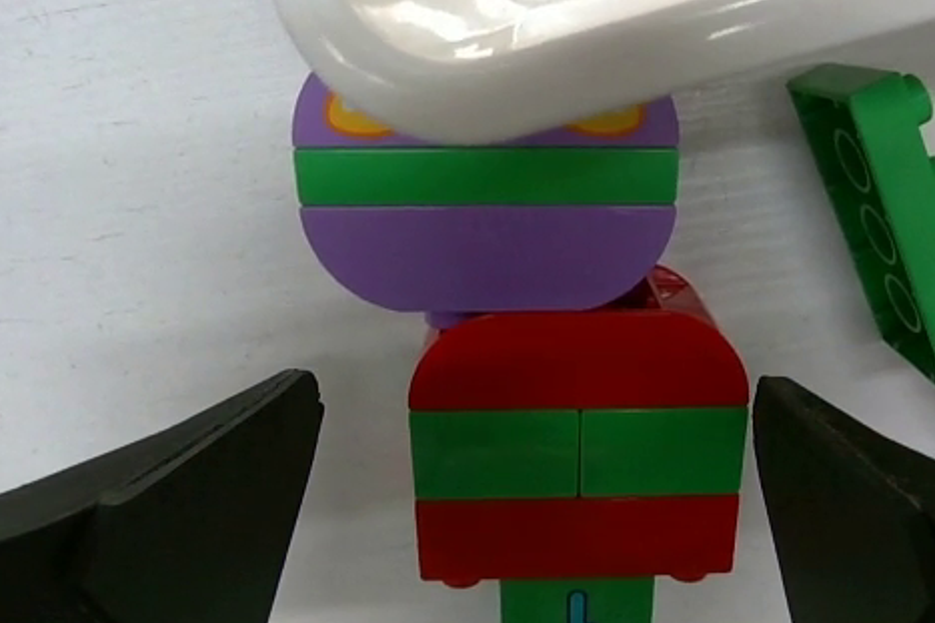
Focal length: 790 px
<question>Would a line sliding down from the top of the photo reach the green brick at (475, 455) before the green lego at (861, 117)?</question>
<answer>no</answer>
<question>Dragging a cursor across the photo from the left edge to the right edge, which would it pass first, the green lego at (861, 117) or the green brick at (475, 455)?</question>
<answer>the green brick</answer>
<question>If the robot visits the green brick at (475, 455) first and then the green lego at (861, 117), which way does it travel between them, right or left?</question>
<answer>right</answer>
